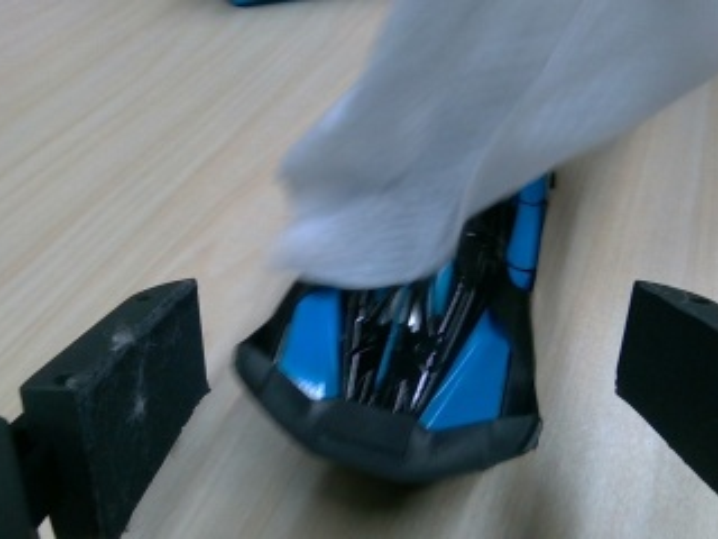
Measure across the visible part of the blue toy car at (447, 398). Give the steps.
True size ≈ 4.7 cm
Endpoints: (398, 286), (478, 469)
Apparent size = √((478 - 398)² + (469 - 286)²) = 200 px
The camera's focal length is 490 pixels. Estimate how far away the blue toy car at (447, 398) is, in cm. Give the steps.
Distance = focal length × true size / apparent size = 490 × 4.7 / 200 = 11.5 cm
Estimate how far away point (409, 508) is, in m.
0.12
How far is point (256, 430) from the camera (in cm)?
13.6
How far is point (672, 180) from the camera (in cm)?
18.1
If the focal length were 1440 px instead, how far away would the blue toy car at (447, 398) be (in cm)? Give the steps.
Distance = focal length × true size / apparent size = 1440 × 4.7 / 200 = 33.8 cm
